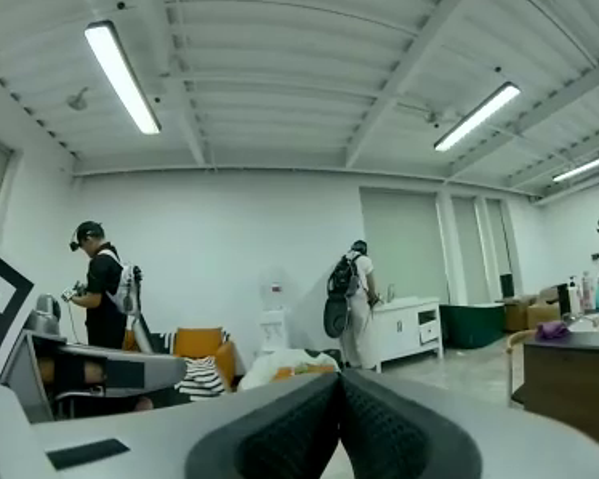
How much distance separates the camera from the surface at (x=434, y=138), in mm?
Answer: Relative to the camera, the surface at (x=434, y=138) sits at a depth of 2790 mm.
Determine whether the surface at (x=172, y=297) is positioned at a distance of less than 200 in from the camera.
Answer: Yes.
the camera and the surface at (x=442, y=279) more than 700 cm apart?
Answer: No.
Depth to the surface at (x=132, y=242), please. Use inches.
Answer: Seen from the camera, the surface at (x=132, y=242) lies at a depth of 111.2 in.
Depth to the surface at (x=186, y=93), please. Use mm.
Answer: The surface at (x=186, y=93) sits 2024 mm from the camera.
